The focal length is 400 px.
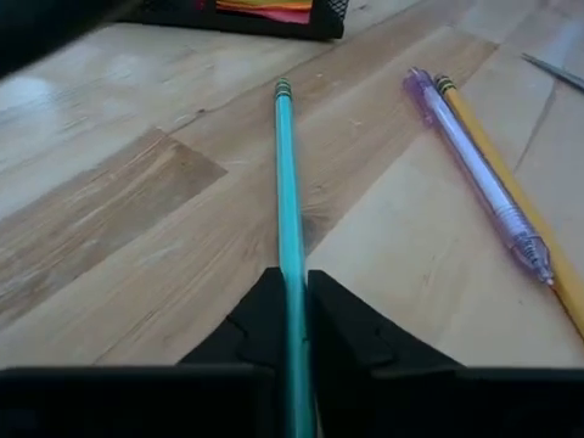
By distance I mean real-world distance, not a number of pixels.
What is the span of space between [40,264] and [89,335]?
0.078 ft

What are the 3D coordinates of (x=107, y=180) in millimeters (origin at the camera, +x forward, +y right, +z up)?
(104, -50, 10)

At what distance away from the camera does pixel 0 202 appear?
0.315ft

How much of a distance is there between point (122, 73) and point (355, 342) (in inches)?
4.92

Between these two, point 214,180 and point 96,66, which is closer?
point 214,180

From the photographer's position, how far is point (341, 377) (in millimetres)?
69

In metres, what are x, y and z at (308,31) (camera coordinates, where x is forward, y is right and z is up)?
(0.175, 0.007, 0.083)

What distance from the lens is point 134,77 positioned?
0.451 ft

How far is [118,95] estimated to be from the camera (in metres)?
0.129

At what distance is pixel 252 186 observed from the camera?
108 mm

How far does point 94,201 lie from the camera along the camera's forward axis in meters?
0.098

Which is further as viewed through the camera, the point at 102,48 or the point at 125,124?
the point at 102,48

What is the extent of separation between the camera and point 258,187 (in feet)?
0.354

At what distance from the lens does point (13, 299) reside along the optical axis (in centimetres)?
8.2

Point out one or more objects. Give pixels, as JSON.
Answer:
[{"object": "shaft", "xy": [291, 263]}, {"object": "yellow pencil", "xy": [557, 259]}, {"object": "purple pen", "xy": [475, 170]}]

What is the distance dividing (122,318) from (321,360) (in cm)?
4.2

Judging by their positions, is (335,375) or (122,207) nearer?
(335,375)
